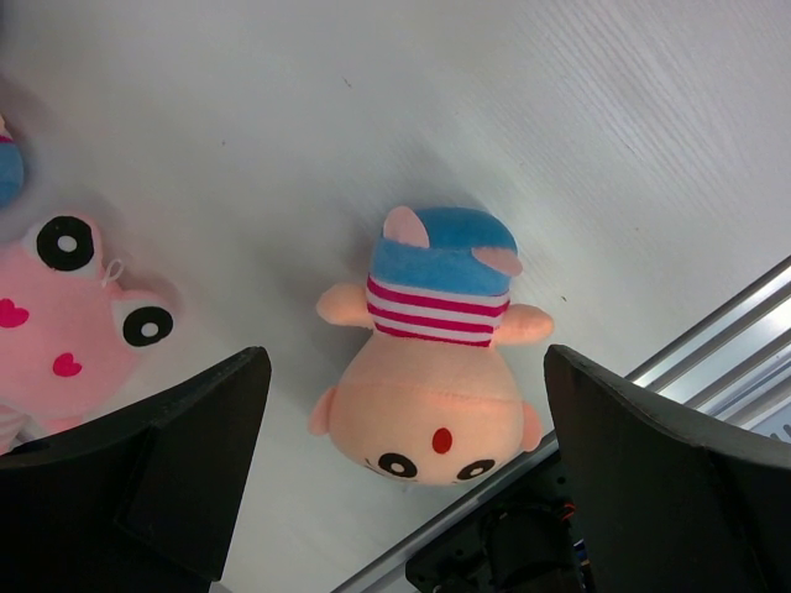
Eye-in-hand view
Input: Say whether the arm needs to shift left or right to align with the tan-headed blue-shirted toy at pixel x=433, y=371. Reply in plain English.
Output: Aligning the TCP with the tan-headed blue-shirted toy at pixel x=433, y=371 requires a shift to the right.
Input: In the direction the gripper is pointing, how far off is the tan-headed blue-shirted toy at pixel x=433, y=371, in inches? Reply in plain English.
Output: The forward distance from the fingertips along the tool axis to the tan-headed blue-shirted toy at pixel x=433, y=371 is 2.1 in.
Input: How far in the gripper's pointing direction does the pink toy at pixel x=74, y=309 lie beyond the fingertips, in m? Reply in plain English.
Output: The forward offset of the pink toy at pixel x=74, y=309 from the gripper's fingertips along the tool axis is 0.086 m.
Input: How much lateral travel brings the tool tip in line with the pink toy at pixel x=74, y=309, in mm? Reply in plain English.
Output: Measured left/right from the fingertips, the pink toy at pixel x=74, y=309 sits 187 mm to the left.
